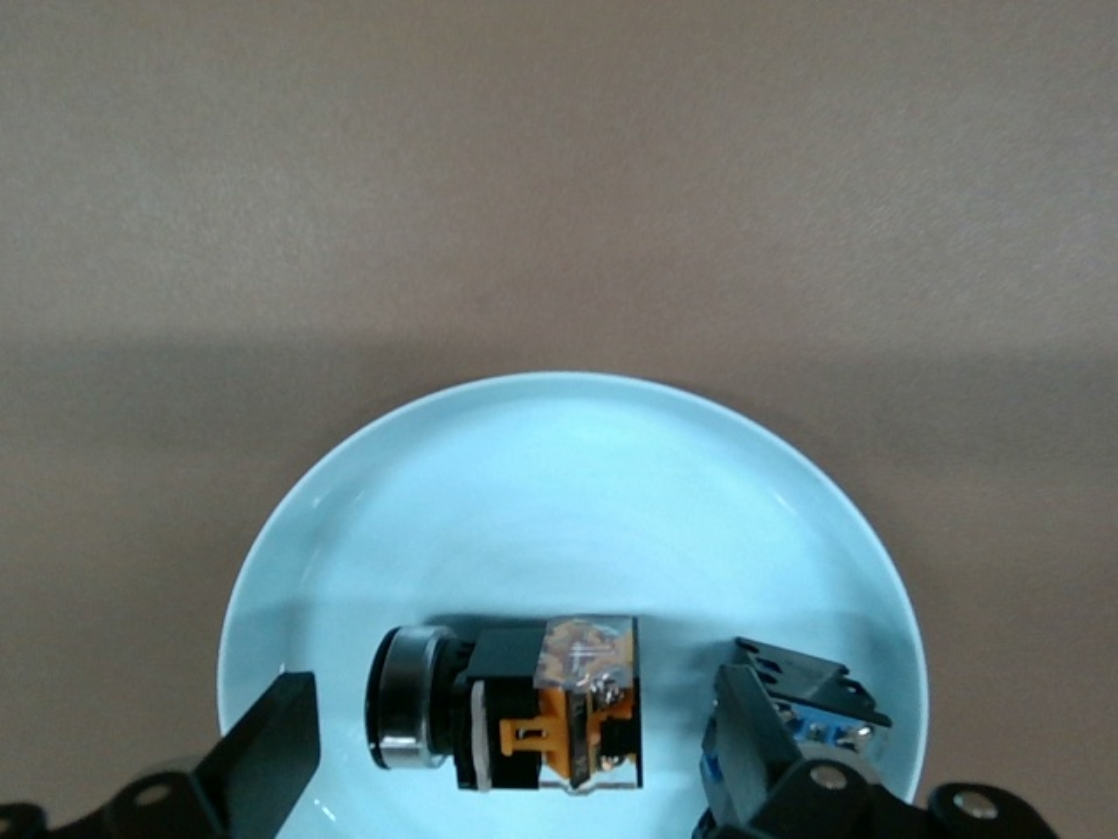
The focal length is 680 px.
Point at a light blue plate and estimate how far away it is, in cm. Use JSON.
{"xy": [533, 493], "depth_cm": 18.2}
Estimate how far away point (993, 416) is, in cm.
17.4
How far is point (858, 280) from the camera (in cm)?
17.0
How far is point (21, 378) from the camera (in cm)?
18.7
